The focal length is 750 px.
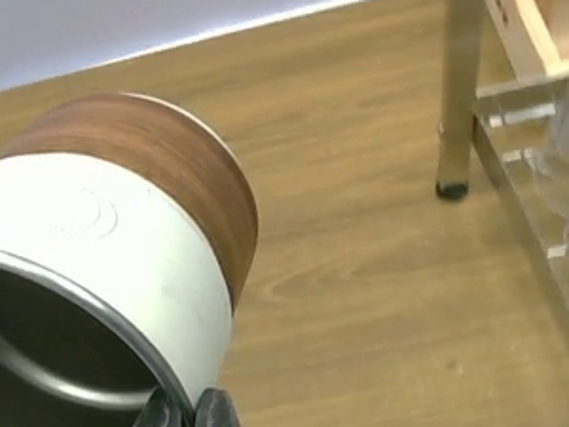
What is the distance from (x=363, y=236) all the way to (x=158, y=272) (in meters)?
0.426

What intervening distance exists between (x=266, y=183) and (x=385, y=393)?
8.23 inches

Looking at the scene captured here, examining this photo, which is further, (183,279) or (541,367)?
(541,367)

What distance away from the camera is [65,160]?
147mm

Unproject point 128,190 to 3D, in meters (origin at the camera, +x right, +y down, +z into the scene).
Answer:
(-0.031, -0.004, 0.145)

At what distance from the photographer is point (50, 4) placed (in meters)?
0.701

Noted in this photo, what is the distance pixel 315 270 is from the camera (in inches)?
21.25

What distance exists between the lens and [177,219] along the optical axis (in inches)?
5.87

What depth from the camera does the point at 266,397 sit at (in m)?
0.478

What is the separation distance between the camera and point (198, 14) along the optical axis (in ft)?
2.423

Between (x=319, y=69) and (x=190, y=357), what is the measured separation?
57.4 centimetres

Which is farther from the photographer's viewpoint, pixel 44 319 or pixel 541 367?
pixel 541 367

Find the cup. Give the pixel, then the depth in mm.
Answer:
(80,293), 119 mm

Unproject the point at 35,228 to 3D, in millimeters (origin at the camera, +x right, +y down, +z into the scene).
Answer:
(-43, 3, 126)

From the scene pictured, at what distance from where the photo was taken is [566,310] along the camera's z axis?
489 mm

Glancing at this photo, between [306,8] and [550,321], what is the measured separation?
1.313 ft

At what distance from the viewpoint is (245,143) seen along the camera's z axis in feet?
2.090

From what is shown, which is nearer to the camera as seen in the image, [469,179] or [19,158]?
[19,158]
